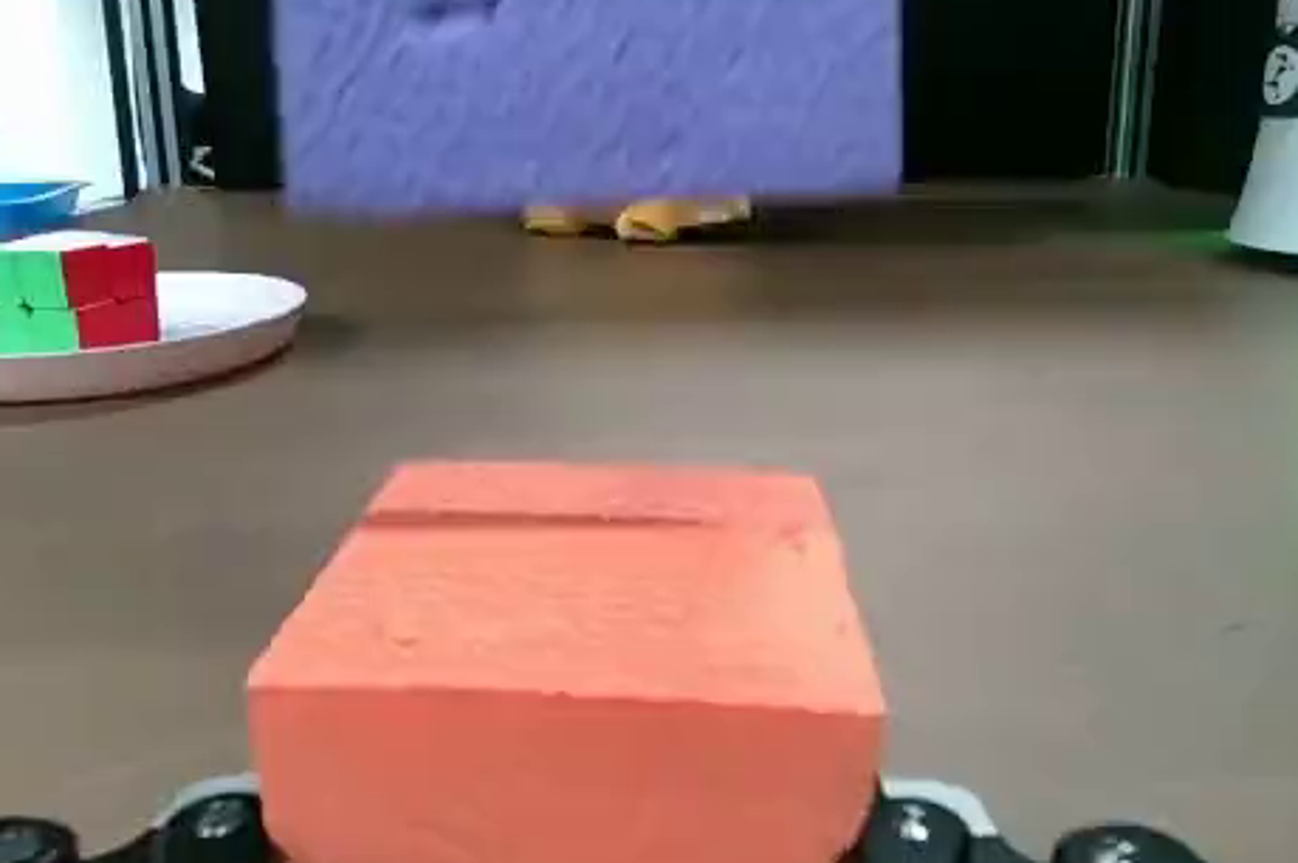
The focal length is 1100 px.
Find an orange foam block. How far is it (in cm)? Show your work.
Position in the image: (571, 709)
Edge pixels: (255, 741), (878, 741)
Size in pixels = 878 − 255 = 623 px
Physical size ≈ 5.8 cm
Depth = focal length × physical size ÷ size in pixels = 1100 × 5.8 ÷ 623 = 10.2 cm
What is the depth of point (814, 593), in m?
0.121
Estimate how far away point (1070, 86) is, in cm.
133.3
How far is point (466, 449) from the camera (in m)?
0.363
